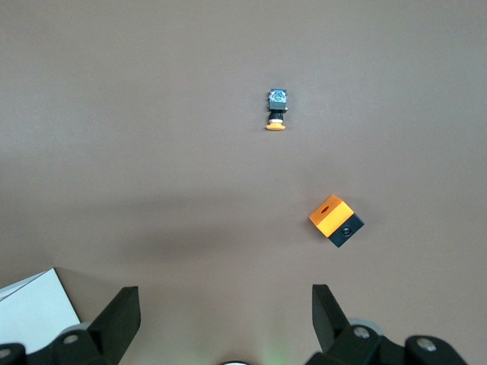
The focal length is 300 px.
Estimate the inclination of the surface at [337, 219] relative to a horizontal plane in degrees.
3
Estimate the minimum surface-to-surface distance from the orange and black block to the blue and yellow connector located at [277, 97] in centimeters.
17.0
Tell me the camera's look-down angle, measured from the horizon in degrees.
82
